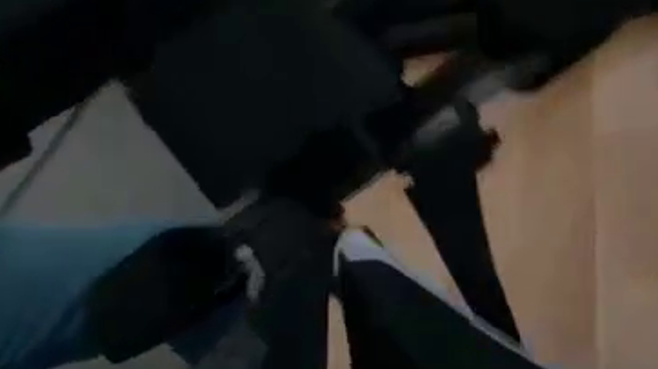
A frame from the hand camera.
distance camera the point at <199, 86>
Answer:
156 mm
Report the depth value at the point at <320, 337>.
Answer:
73 mm
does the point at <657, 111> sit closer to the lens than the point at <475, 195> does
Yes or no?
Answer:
no
